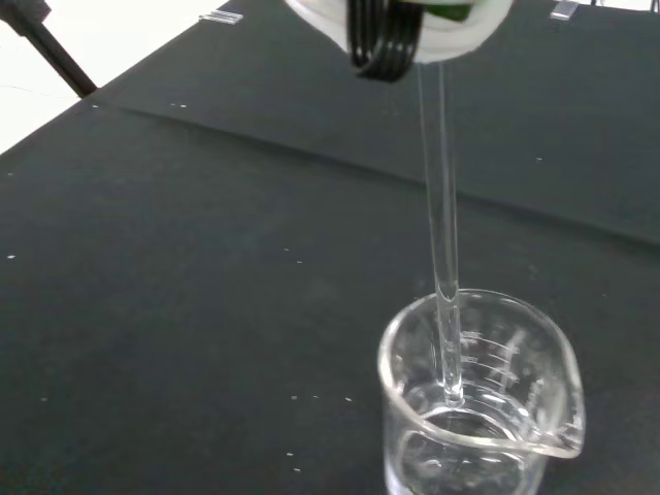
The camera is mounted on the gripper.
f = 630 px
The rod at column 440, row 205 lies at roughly 42.8 centimeters from the camera.
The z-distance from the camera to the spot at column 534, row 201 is 42.4 centimeters.
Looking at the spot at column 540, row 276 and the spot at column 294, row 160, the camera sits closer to the spot at column 540, row 276.
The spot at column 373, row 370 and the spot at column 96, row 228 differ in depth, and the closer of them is the spot at column 373, row 370.
